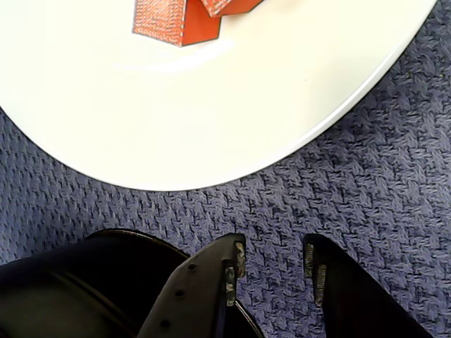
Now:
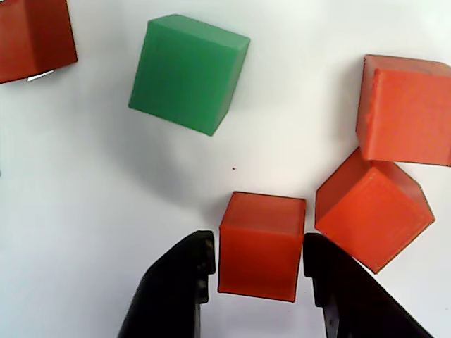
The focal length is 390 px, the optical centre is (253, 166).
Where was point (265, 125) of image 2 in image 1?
out of view
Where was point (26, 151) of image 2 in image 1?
out of view
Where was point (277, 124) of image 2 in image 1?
out of view
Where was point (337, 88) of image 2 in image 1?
out of view
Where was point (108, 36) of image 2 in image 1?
out of view
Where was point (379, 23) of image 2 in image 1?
out of view
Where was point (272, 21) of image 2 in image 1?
out of view
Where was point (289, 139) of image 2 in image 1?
out of view
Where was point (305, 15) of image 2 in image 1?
out of view
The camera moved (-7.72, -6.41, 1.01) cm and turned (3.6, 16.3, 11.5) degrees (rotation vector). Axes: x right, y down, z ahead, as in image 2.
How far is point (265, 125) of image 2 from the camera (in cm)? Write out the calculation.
Same point in image 1: out of view, so can't triangulate
Depth: about 10.2 cm
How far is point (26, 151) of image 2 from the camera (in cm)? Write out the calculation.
Same point in image 1: out of view, so can't triangulate
Depth: about 12.0 cm
